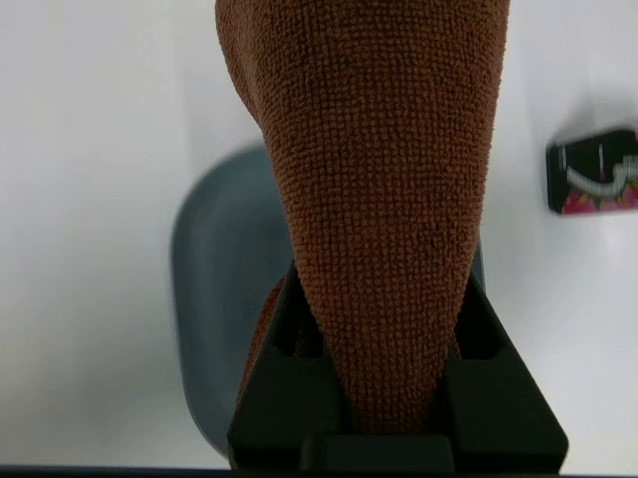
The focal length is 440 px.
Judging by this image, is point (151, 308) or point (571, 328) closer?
point (151, 308)

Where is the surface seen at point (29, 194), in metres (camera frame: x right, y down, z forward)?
(-0.116, -0.018, 0.177)

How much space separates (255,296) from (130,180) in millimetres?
73

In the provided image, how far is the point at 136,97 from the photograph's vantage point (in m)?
0.190

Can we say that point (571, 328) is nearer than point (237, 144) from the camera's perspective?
No

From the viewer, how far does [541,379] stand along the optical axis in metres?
0.248

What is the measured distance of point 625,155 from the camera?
20.2 cm

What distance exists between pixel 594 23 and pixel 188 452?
338 millimetres

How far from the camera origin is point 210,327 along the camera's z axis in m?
0.192

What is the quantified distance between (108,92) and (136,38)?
0.027 metres

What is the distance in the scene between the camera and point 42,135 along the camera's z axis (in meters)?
0.179

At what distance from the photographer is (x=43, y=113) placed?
17.9cm

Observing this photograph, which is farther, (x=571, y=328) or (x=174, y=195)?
(x=571, y=328)

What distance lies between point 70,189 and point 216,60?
85 mm

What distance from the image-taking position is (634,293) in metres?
0.273

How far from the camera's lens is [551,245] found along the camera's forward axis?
254mm

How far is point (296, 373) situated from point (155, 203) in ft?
0.466

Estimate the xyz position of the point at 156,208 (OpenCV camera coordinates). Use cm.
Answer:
(-7.0, -1.3, 19.1)

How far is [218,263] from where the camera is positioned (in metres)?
0.194

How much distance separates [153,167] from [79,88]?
43 mm

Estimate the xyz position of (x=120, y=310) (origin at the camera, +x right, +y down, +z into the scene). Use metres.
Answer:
(-0.084, 0.030, 0.185)
